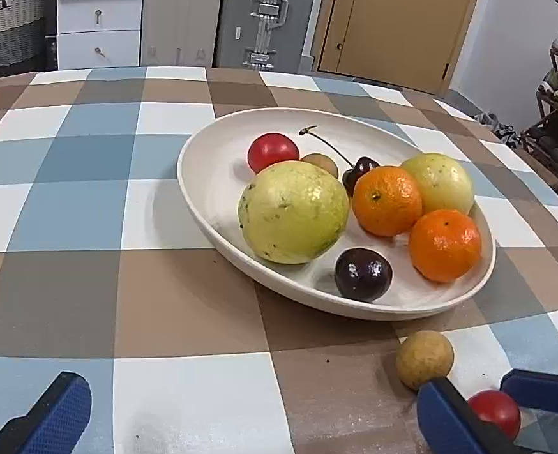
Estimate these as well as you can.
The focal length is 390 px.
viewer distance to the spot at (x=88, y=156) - 24.4 cm
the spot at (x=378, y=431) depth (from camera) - 13.7 cm
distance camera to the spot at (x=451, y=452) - 8.7 cm
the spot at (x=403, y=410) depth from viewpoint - 14.7 cm
